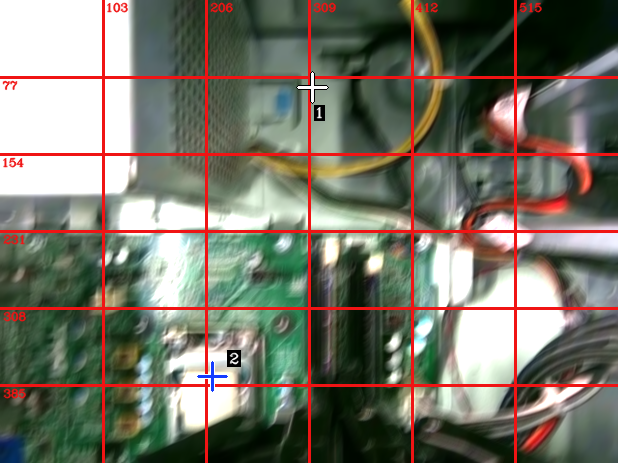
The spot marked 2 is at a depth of 19.8 cm.
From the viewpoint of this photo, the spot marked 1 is 21.0 cm away.
